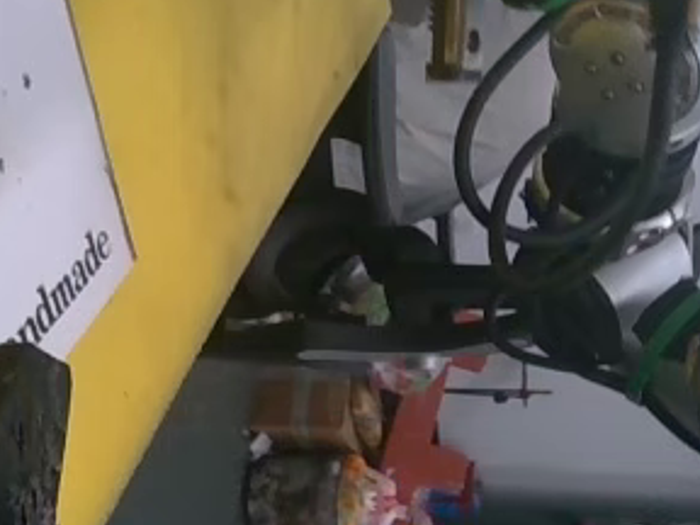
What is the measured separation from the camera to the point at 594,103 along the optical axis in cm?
35.6

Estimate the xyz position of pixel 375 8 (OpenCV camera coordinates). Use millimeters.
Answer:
(12, -122, 465)

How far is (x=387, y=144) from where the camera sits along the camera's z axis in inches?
41.39

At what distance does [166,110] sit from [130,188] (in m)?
0.03

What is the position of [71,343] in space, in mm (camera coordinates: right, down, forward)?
(-51, 15, 174)

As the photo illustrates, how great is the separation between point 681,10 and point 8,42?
14.9 cm

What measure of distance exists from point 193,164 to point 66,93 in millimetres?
81

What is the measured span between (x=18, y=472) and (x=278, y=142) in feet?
0.81

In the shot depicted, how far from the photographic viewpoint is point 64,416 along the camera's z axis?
99mm

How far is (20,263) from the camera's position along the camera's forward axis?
156 millimetres

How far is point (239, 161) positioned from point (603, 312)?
20.5 cm

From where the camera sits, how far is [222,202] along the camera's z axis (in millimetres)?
272

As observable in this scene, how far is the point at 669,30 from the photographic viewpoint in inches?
8.92

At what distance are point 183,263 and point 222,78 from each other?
0.06m

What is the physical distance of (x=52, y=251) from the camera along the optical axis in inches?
6.55

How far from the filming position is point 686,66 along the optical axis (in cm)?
23.4

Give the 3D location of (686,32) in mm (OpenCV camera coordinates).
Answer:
(77, -53, 225)

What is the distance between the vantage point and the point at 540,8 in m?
0.30
